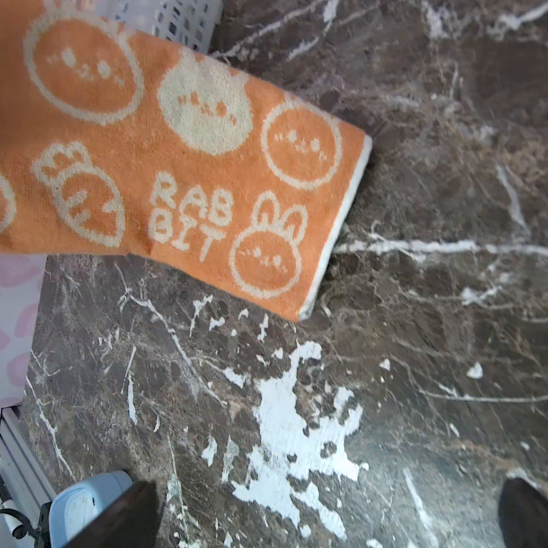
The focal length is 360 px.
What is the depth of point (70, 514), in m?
0.360
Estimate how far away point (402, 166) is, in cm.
22.0
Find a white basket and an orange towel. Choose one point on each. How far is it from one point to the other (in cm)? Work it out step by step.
White basket: pixel (172, 7), depth ≈ 27.6 cm
Orange towel: pixel (123, 146), depth ≈ 20.0 cm
Gap across the image ≈ 13.1 cm
Depth gap = 27.6 - 20.0 = 7.6 cm
Total distance = sqrt(gap across the image^2 + depth gap^2) = sqrt(13.1^2 + 7.6^2) = 15.1 cm
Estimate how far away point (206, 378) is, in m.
0.314
